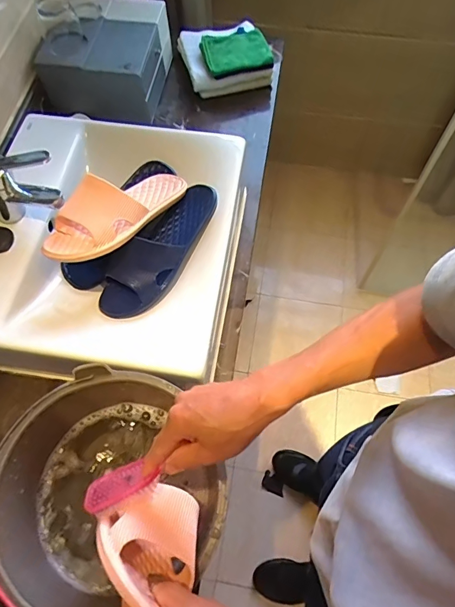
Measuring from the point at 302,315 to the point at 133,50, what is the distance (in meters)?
0.99

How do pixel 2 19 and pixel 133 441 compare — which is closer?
pixel 133 441

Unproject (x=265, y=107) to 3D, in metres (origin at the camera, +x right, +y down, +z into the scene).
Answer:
(0.086, -0.443, 0.959)

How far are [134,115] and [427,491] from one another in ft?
2.72

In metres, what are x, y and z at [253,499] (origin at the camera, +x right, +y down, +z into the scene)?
(0.075, 0.575, 1.242)

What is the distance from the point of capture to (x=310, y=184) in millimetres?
1575

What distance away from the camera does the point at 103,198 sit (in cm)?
62.3

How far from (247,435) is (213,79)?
75.7 centimetres

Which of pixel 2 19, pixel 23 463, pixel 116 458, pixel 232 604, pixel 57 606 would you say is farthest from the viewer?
pixel 232 604

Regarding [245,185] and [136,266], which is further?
[245,185]

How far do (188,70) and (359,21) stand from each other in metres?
0.46

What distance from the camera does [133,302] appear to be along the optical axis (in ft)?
2.17

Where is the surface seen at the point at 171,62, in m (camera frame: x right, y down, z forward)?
(-0.123, -0.534, 0.940)

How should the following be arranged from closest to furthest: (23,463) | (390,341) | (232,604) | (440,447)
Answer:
1. (440,447)
2. (390,341)
3. (23,463)
4. (232,604)

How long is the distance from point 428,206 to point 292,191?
1.643ft

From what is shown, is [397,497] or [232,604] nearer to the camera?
[397,497]

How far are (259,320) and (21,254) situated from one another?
97.6 cm

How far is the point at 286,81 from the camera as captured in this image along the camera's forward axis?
1.21m

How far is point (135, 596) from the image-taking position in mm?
379

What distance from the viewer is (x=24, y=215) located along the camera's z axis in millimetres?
680

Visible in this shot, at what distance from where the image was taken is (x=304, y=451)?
1.33 metres

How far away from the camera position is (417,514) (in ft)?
1.02

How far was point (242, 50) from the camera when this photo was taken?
33.81 inches
